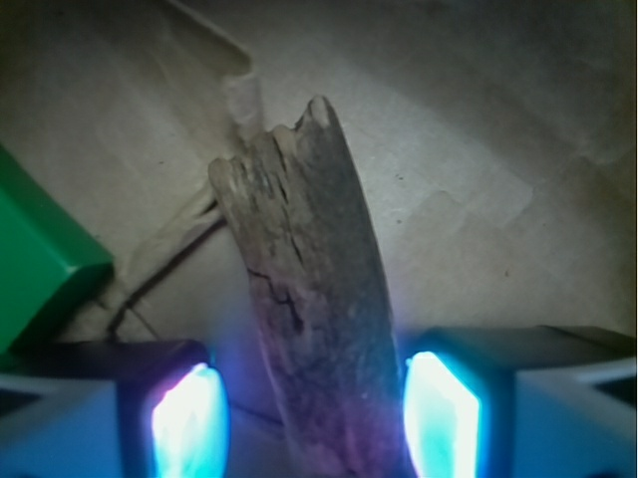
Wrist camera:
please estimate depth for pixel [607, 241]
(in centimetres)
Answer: 7.0 centimetres, roughly.
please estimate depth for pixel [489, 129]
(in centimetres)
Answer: 6.7 centimetres, roughly.
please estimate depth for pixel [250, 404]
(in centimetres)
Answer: 6.5 centimetres, roughly.
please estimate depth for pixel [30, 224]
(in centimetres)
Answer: 4.7 centimetres, roughly.
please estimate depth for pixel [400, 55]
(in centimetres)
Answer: 6.3 centimetres, roughly.
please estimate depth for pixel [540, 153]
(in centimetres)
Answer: 6.8 centimetres, roughly.
